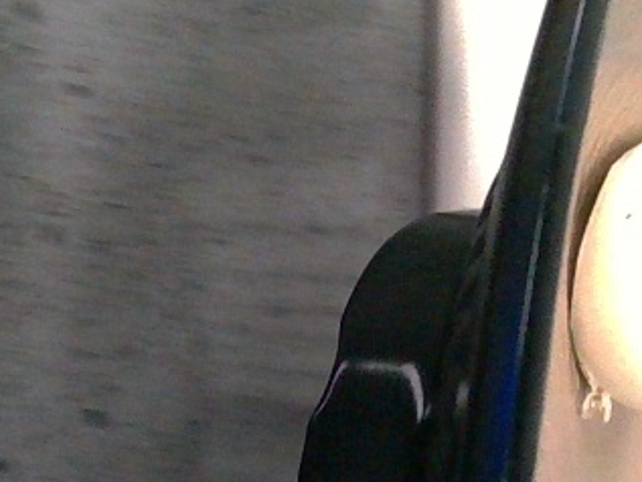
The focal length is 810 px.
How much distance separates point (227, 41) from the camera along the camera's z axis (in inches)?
7.75

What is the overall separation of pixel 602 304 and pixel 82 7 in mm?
108

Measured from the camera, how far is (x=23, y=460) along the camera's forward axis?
14.0 centimetres

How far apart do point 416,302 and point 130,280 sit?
0.075 m

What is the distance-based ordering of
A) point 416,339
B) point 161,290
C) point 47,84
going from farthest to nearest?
point 161,290 > point 47,84 > point 416,339

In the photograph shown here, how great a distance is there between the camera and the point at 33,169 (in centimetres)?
14.5

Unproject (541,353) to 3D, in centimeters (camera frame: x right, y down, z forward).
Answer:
(1.9, 1.0, 6.8)

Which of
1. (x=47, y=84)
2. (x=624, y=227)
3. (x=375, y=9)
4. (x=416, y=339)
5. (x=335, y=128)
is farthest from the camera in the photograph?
(x=375, y=9)

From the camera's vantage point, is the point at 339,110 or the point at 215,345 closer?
the point at 215,345

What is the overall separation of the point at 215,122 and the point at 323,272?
0.062 meters

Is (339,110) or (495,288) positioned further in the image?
(339,110)

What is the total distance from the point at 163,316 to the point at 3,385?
0.142ft

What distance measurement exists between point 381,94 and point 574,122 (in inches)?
7.80

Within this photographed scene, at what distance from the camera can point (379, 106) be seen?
0.878ft

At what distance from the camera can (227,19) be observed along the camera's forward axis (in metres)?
0.197

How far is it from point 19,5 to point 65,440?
7.8 cm

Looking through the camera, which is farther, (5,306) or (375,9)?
(375,9)

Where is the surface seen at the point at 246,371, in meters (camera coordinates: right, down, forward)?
(-0.019, 0.033, 0.201)

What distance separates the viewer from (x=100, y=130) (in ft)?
0.524

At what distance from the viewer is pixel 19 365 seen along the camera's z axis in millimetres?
140

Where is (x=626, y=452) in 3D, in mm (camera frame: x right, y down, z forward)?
(66, 45, 167)

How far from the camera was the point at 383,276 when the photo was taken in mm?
119

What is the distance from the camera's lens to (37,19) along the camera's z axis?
5.79 inches
